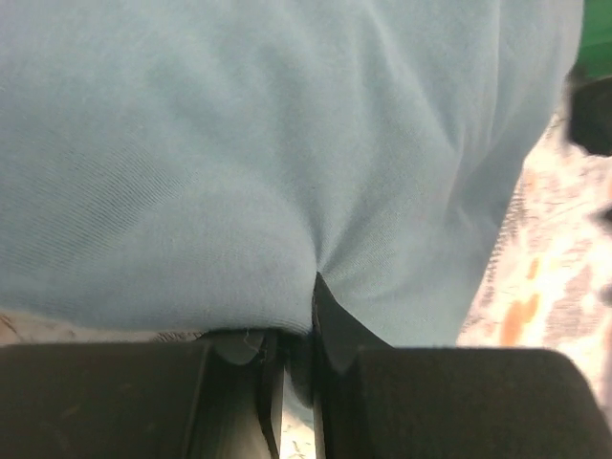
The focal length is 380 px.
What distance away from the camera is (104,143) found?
0.350 feet

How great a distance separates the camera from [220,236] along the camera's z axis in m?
0.118

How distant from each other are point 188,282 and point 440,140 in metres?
0.122

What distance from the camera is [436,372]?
0.102ft

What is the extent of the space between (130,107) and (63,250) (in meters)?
0.045

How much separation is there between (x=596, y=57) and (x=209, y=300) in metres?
0.347

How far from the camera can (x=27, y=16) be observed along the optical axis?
9.3 cm

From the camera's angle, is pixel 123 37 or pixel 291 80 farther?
pixel 291 80

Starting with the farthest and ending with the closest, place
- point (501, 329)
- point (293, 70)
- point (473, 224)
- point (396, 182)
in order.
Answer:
point (501, 329) → point (473, 224) → point (396, 182) → point (293, 70)

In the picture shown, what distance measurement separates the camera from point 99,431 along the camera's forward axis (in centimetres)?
2.8

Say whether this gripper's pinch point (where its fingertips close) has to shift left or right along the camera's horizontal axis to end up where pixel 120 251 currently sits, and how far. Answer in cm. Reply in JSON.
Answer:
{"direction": "left", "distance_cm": 5.0}

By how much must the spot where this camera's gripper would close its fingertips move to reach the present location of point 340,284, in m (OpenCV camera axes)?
(0.019, 0.004, 0.011)

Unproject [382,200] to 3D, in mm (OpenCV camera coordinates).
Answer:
(36, -14, 160)

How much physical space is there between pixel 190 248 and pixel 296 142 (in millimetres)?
57

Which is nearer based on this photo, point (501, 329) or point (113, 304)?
point (113, 304)

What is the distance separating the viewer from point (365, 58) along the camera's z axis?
0.151 metres

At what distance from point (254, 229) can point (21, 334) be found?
7.3cm

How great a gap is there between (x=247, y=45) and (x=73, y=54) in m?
0.055

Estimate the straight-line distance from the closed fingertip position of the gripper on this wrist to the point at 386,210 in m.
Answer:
0.050

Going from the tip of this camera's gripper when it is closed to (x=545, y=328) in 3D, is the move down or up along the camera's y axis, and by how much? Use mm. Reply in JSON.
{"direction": "down", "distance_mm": 78}

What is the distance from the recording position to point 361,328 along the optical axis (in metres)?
0.087

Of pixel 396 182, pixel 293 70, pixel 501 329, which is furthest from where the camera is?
pixel 501 329

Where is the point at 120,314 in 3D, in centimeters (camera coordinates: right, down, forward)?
(-5.1, 2.3, 10.8)

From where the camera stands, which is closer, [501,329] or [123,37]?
[123,37]

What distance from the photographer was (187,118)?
120 millimetres

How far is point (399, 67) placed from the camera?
157 millimetres

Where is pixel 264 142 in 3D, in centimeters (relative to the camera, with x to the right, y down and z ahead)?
(-1.2, -3.3, 13.5)
